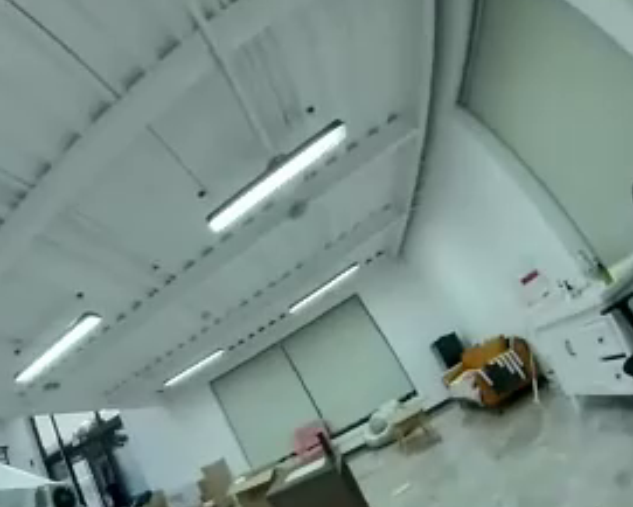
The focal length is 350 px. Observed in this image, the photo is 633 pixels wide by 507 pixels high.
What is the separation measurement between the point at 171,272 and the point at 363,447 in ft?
15.590

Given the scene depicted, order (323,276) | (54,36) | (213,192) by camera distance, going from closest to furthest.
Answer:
(54,36), (213,192), (323,276)

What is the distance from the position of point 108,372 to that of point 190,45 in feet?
13.750

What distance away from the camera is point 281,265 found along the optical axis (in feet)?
15.856

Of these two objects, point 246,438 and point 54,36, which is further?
point 246,438

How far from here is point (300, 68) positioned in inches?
96.84

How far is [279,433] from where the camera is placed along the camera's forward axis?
6.027 m

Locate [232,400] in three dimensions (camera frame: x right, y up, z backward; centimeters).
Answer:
(-141.4, -269.3, -614.8)

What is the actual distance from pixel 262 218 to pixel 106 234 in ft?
5.042

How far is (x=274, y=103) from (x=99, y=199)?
136.6 cm

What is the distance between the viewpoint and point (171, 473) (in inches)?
179.17

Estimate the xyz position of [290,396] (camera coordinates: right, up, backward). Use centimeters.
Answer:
(-33.8, -250.3, -620.1)

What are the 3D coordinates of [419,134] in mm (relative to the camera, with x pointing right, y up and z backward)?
(1019, 1143, -3772)

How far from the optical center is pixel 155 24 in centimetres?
159.6

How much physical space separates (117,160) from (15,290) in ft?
4.452

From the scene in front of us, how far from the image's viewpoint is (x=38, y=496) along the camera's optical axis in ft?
0.434

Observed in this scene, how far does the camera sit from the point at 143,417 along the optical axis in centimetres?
479.4

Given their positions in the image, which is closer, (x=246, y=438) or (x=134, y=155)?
(x=134, y=155)

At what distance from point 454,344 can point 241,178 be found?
453.9cm

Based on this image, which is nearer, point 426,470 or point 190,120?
point 190,120

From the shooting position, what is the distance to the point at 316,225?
4486 mm

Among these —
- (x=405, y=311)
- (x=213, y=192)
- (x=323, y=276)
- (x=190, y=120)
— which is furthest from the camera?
(x=405, y=311)

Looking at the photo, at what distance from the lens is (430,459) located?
3.712 meters
